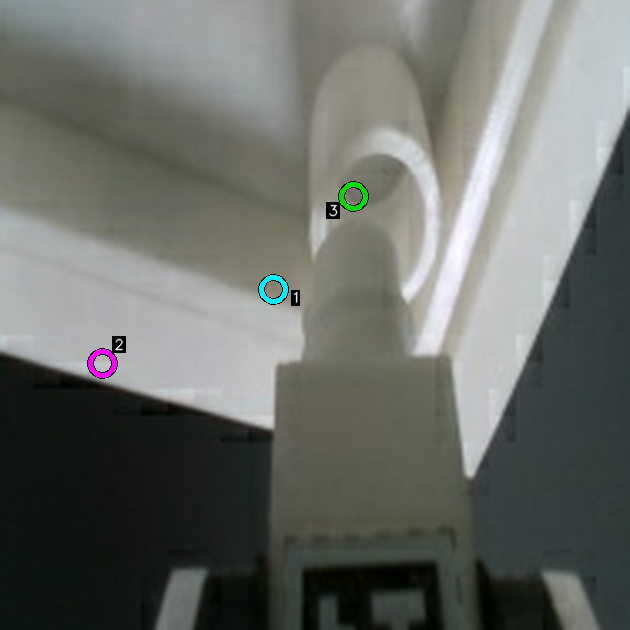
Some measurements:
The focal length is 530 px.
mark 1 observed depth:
14.6 centimeters
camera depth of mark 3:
16.0 centimeters
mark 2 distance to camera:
15.1 centimeters
